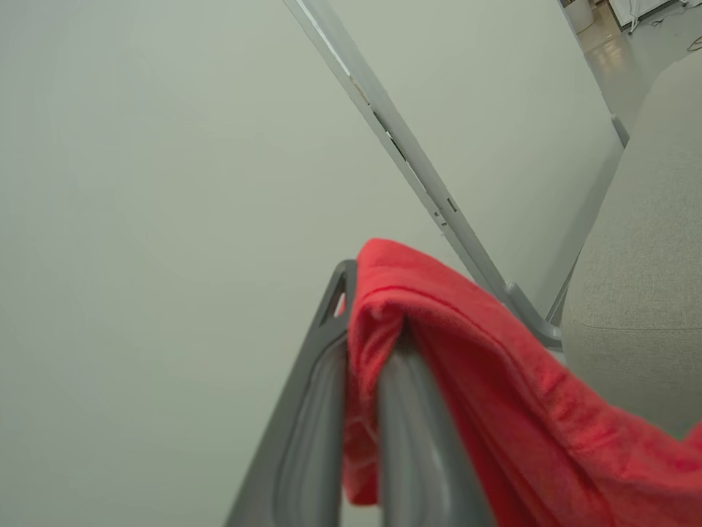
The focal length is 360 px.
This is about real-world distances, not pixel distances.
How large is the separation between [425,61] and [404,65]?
6.7cm

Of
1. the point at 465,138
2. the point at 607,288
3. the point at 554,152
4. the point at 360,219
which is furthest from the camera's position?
the point at 554,152

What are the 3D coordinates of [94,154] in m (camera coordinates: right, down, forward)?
(-0.315, -0.134, 0.422)

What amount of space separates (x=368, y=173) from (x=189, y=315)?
0.398 m

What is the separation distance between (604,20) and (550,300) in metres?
4.151

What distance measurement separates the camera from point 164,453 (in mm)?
446

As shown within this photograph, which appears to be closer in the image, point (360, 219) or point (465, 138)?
point (360, 219)

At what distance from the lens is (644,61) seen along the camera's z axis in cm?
238.6

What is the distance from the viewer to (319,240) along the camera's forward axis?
597 mm

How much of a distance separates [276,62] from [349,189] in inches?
9.62

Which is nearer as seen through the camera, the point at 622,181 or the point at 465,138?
the point at 622,181

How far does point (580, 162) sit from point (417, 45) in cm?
68.8

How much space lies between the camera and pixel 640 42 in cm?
267.3

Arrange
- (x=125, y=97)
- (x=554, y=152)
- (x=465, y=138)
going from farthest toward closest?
(x=554, y=152)
(x=465, y=138)
(x=125, y=97)

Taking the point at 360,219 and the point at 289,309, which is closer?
the point at 289,309

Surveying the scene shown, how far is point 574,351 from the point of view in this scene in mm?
531

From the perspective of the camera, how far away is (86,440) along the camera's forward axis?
0.401 metres

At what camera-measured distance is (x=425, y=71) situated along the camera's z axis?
2.534 feet

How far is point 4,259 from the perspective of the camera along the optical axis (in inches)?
14.53

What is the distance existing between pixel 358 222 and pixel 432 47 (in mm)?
476

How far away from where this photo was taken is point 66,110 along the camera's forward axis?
1.338 ft

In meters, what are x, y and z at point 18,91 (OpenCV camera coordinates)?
(-0.384, -0.199, 0.382)

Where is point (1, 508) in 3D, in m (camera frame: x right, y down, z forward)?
(-0.368, 0.259, 0.353)
